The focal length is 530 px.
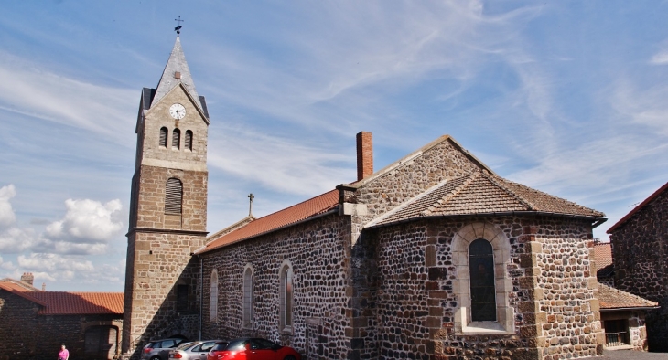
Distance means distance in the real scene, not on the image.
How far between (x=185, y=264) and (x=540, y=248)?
2048 cm

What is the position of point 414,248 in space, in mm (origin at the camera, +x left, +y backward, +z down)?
(-2294, -15141, 1953)

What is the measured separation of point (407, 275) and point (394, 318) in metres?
1.38

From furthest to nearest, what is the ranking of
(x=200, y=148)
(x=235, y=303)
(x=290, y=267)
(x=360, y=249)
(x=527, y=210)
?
(x=200, y=148) > (x=235, y=303) > (x=290, y=267) > (x=360, y=249) > (x=527, y=210)

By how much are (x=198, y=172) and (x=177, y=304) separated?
742 centimetres

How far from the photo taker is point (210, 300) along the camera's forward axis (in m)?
27.9

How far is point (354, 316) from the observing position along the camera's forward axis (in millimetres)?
15734

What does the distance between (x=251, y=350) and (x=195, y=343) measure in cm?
435

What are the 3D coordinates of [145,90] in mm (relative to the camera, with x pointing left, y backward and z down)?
(11128, -31125, -5308)

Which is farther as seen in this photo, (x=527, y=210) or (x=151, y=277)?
(x=151, y=277)

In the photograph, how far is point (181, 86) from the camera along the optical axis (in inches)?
1220

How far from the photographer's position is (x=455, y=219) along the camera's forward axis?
14484mm

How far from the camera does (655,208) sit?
2098 centimetres

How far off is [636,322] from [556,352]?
7321mm

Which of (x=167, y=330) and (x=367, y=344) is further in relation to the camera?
(x=167, y=330)

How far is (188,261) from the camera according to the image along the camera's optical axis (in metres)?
29.1

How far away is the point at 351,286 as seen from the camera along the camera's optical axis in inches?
625

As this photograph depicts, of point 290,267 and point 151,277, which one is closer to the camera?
point 290,267

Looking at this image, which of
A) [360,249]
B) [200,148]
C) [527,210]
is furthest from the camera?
[200,148]

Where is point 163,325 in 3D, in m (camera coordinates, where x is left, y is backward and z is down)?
(8.90, -27.58, 7.62)

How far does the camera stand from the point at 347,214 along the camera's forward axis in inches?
641

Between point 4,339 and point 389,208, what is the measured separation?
23.8m

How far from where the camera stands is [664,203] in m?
20.6
